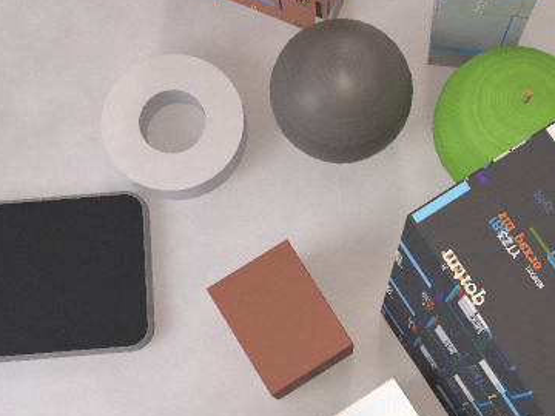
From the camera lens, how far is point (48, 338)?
0.458m

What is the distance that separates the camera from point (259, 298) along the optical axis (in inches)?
16.39

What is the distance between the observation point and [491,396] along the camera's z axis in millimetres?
302

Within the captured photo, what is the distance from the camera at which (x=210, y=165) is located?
1.512 feet

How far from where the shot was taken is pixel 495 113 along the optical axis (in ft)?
1.342

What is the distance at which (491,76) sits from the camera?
1.363 feet

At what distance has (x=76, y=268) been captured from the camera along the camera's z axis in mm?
465
